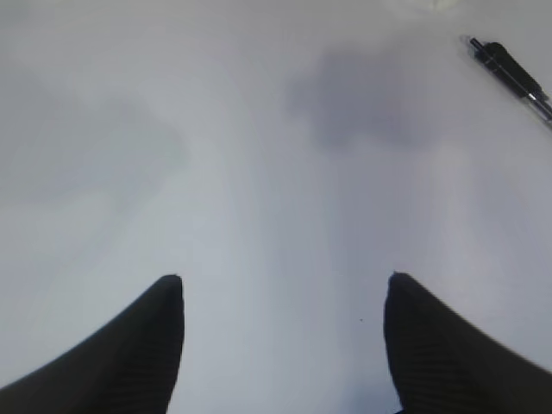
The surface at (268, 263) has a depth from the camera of 0.285 m.
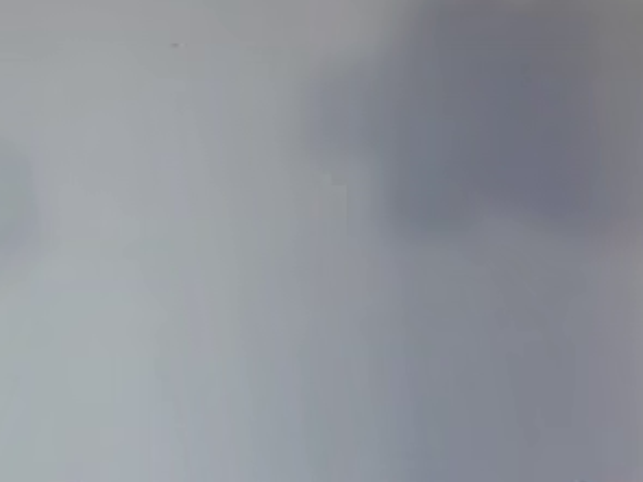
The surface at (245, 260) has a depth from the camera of 0.287 m.
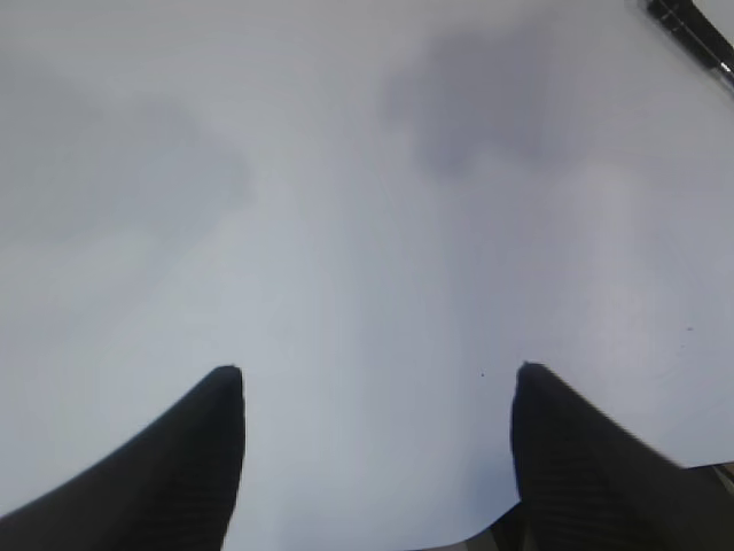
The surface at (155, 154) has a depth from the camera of 0.268 m.
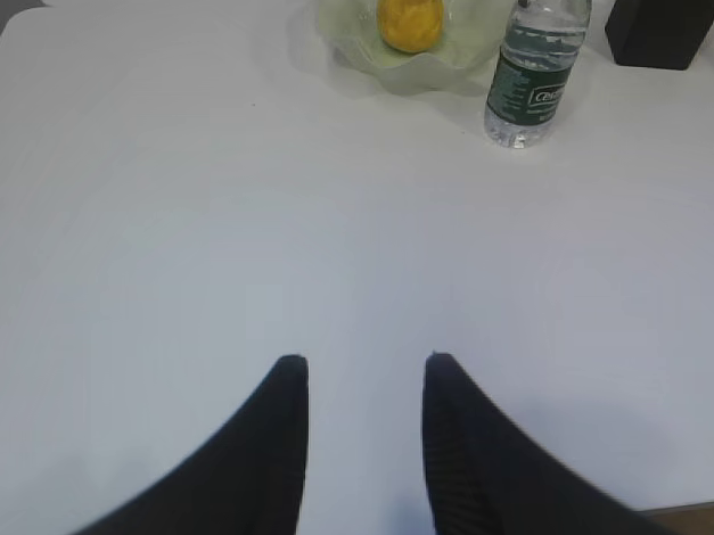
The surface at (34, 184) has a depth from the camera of 0.455 m.
